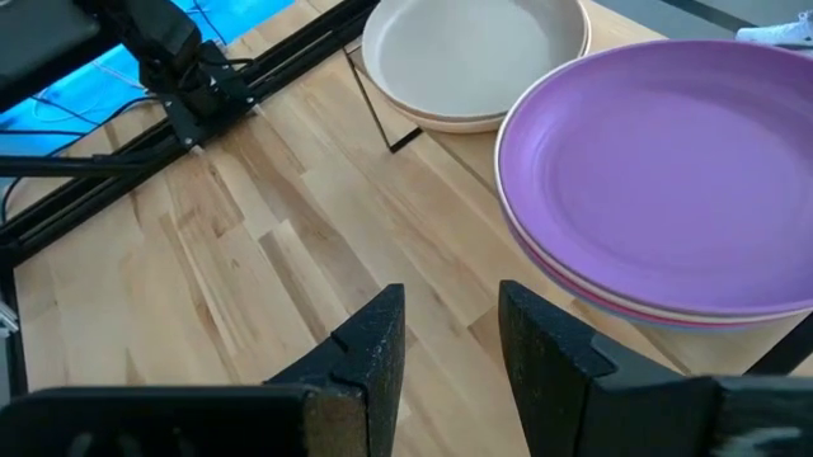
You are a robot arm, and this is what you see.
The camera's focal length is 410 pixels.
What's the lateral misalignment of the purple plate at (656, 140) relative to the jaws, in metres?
right 0.142 m
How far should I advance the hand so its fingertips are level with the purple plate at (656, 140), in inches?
around 6.5 in
